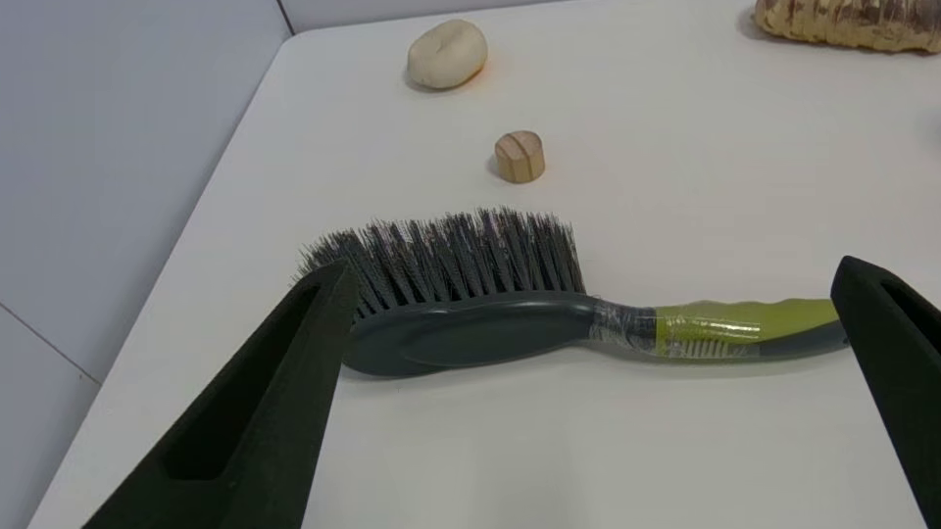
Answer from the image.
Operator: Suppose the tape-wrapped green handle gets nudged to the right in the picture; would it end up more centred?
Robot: No
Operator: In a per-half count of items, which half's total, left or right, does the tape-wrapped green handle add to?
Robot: Right
